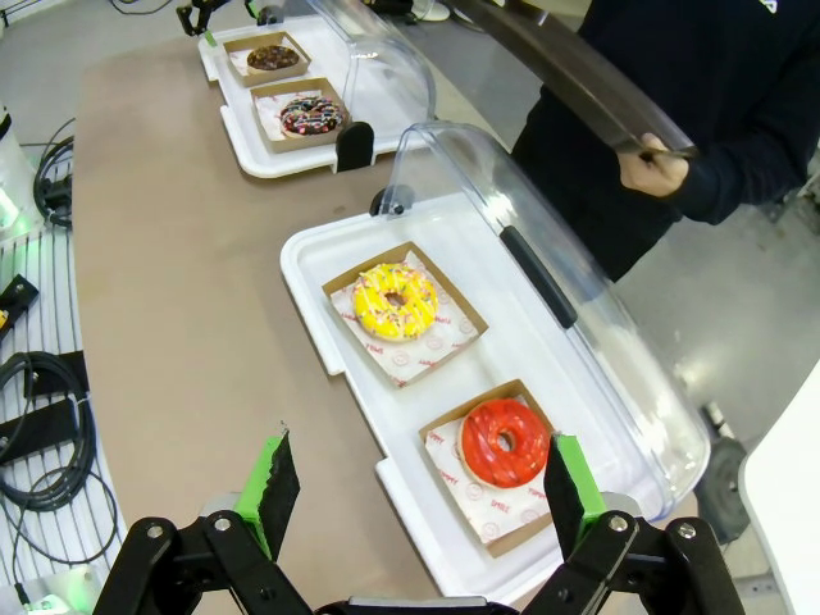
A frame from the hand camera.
Operator: the yellow donut at 393,297, width
Give it in centimetres. Just the number.
Robot: 9.6
Operator: The brown card box at 510,390 — depth? Give it in centimetres. Just the number.
Robot: 48.0
Operator: Work out how far the yellow donut at 393,297 is from the camera's viewpoint. Give it in centimetres. Just the number.
Robot: 50.9
